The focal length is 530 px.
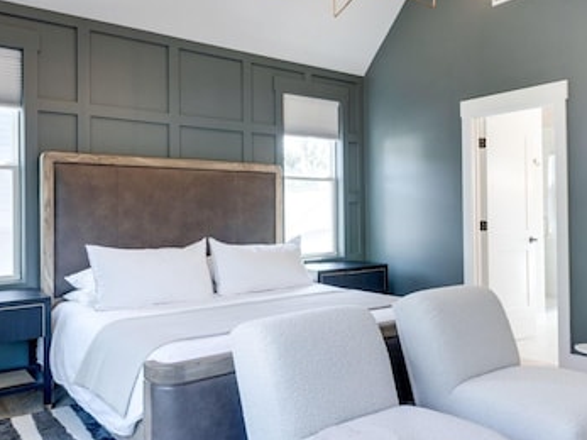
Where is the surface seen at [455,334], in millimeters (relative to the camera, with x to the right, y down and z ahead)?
(800, 558, 2572)

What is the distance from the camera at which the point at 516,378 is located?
98.4 inches

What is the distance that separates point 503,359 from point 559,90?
7.67 feet

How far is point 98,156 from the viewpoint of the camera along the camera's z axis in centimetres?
417

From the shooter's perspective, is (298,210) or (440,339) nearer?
(440,339)

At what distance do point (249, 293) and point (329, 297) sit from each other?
617mm

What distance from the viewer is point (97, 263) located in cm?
366

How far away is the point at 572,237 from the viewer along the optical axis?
392cm

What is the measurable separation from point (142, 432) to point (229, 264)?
5.78 ft

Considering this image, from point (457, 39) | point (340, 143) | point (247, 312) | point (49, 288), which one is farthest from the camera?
point (340, 143)

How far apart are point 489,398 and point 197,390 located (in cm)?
127

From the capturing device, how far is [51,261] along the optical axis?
3.96m

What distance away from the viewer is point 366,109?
5.82m

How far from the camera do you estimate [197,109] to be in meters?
4.80

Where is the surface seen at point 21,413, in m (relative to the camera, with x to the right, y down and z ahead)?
(-1.72, 1.23, 3.58)

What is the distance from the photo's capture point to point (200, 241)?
14.8ft

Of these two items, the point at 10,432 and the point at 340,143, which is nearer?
the point at 10,432

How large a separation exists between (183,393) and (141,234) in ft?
7.44

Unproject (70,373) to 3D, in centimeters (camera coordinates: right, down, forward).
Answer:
(-132, 91, 331)

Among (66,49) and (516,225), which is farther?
(516,225)

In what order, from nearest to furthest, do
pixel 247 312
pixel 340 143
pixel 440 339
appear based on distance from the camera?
pixel 440 339
pixel 247 312
pixel 340 143

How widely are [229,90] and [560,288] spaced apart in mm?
3322

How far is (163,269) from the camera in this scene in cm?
374
